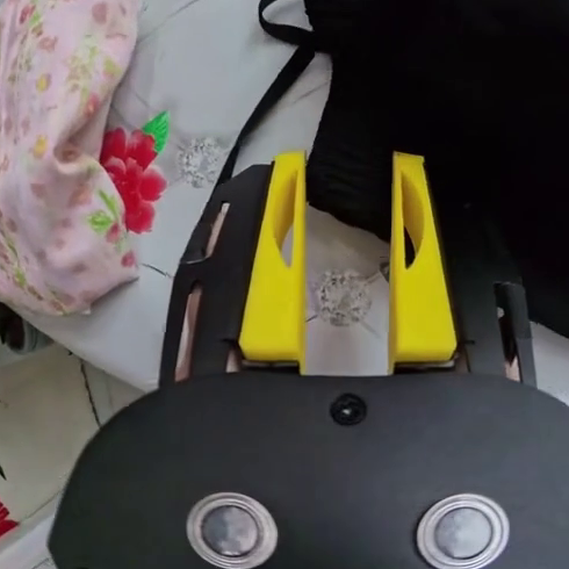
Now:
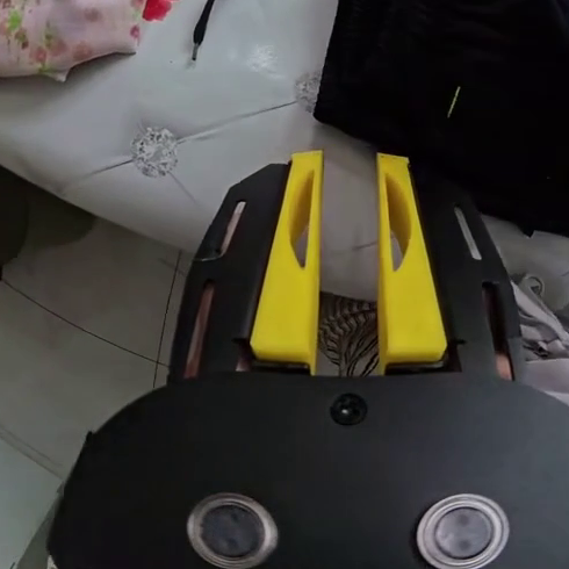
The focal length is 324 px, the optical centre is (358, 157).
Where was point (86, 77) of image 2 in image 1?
[108, 302]
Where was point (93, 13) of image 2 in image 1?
[77, 266]
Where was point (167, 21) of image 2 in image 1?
[156, 230]
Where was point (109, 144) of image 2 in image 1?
[153, 366]
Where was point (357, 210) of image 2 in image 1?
hidden
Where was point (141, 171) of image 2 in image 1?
hidden
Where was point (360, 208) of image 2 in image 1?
hidden
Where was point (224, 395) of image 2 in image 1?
on the gripper
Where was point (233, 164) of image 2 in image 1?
hidden
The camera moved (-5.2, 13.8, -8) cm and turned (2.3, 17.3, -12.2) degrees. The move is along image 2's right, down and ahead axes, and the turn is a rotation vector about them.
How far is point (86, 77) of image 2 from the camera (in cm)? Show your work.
Match in image 1: (108, 302)
Lens distortion: too large to triangulate
Depth ≈ 20.4 cm
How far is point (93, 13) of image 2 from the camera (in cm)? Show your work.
Match in image 1: (77, 266)
Lens distortion: too large to triangulate
Depth ≈ 17.7 cm
